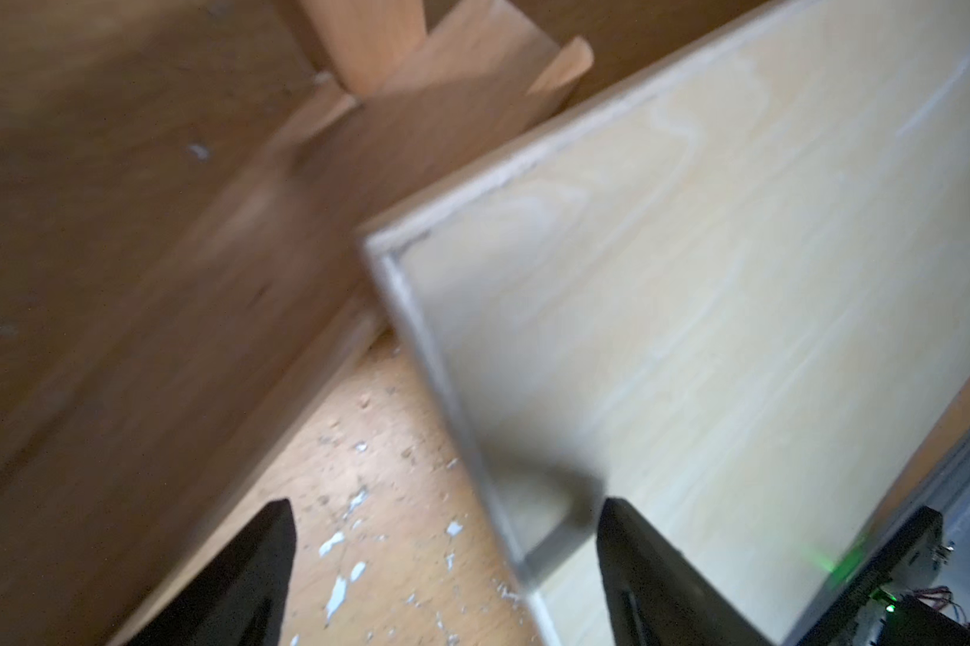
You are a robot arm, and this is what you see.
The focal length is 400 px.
1. Given the gripper's current pointing direction, how far ahead of the fingertips is the pale board seen at x=689, y=296? Reply in plain English.
That'd be 2.6 cm.
2. Give the two-axis move, ignoring depth, that centers the gripper on the pale board seen at x=689, y=296. Reply in plain English.
6.2 cm right and 4.4 cm up to line up with the pale board seen at x=689, y=296.
